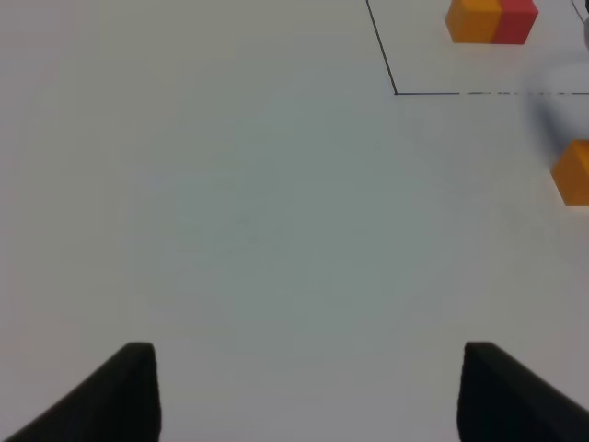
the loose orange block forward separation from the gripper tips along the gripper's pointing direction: 261 mm
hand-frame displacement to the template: Right: 102 mm, up: 11 mm, forward: 379 mm
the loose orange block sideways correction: Right: 183 mm
